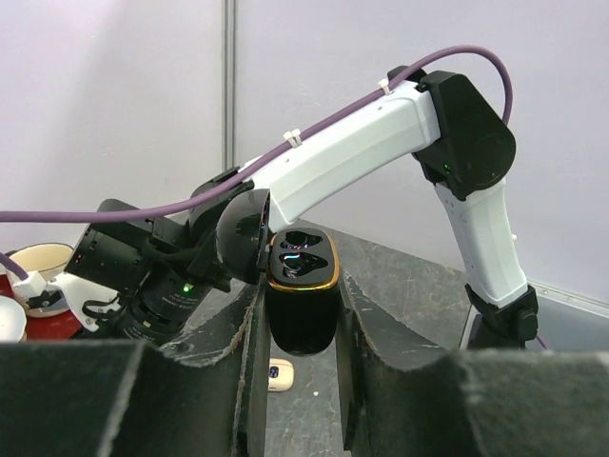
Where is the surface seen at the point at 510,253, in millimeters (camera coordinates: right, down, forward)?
(243, 28, 448)

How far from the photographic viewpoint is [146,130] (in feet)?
2.72

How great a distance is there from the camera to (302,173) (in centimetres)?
32.0

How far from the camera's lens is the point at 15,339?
471mm

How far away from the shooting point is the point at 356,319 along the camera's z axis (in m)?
0.10

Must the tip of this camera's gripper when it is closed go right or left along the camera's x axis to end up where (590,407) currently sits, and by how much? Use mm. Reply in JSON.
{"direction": "right", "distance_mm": 25}

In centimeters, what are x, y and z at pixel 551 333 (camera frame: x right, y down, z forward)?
(46.5, 19.9, 71.0)

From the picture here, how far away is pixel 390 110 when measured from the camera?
0.32m

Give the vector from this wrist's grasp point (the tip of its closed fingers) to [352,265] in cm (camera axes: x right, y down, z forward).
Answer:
(9.3, 5.6, 65.1)

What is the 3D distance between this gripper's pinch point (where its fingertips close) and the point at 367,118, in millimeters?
213

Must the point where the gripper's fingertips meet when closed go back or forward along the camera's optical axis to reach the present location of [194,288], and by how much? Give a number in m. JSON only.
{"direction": "forward", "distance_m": 0.185}

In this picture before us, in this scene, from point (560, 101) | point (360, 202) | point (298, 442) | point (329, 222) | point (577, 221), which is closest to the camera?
point (298, 442)

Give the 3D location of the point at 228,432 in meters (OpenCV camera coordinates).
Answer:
(-0.014, 0.035, 0.063)

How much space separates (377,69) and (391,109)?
0.55 meters

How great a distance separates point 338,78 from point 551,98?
1.413ft

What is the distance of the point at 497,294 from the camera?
474 millimetres

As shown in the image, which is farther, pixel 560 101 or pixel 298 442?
pixel 560 101

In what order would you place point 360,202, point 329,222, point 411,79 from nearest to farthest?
1. point 411,79
2. point 360,202
3. point 329,222

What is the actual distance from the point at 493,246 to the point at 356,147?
226mm

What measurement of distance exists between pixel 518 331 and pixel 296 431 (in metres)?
0.32

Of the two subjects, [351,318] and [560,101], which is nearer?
[351,318]

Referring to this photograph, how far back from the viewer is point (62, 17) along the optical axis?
0.62m

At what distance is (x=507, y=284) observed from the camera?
471 millimetres

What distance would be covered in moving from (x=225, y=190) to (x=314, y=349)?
0.701 feet

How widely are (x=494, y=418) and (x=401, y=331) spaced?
0.06 meters

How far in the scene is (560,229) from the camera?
0.73m
